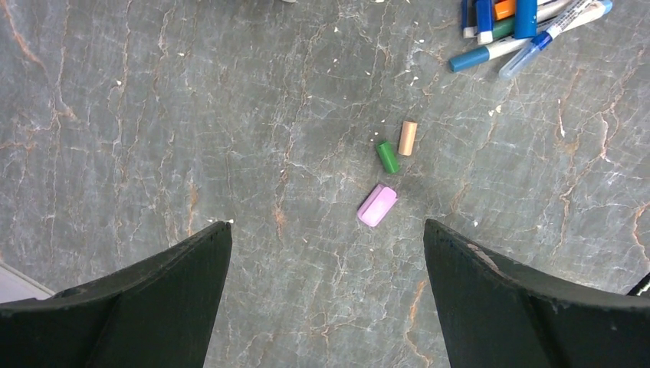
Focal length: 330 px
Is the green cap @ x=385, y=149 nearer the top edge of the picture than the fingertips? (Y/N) Y
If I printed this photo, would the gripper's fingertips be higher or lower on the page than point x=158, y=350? Higher
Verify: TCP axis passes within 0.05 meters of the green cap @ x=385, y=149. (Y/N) N
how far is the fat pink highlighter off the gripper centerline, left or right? 0.053 meters right
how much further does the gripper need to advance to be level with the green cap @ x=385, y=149 Approx. 0.141 meters
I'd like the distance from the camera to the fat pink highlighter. Approx. 0.315 meters
